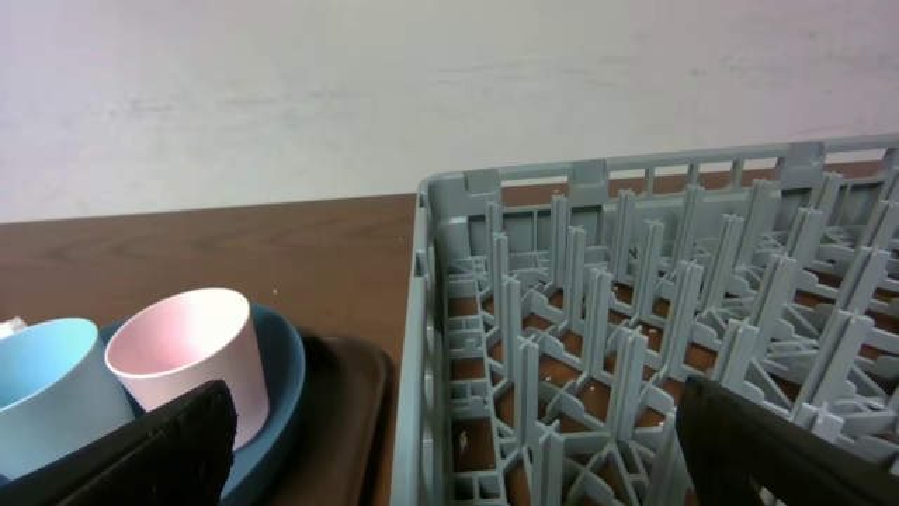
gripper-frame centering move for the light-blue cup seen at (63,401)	19.6 cm to the left, 9.5 cm down
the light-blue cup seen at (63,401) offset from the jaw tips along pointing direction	10.5 cm
